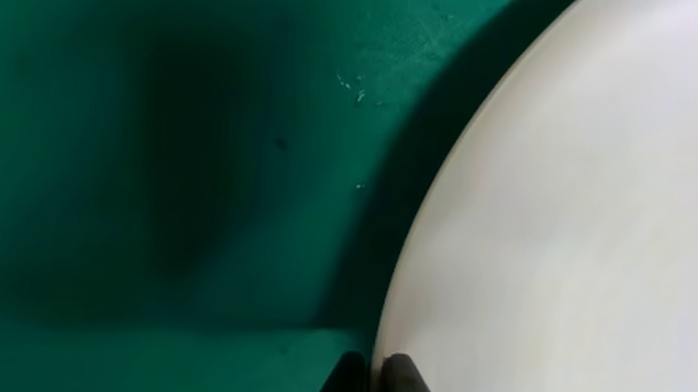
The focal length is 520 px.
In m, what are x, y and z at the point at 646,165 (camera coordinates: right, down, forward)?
(0.065, -0.007, 0.109)

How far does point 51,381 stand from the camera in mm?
107

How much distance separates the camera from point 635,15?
0.327 ft

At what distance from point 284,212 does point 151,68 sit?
0.04m

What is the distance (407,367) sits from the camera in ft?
0.28

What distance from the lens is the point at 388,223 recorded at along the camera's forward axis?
0.11 m

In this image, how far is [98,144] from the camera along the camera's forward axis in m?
0.10

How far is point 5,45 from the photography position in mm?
93

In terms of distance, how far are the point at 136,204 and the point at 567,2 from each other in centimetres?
9.3

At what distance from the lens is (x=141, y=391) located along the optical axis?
11.0 centimetres

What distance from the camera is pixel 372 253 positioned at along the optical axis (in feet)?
0.35

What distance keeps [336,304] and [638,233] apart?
7.0 centimetres

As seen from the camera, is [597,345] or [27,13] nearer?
[27,13]

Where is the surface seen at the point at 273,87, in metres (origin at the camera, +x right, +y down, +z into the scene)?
(-0.014, -0.021, 0.099)

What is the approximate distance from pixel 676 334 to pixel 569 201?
0.154 feet
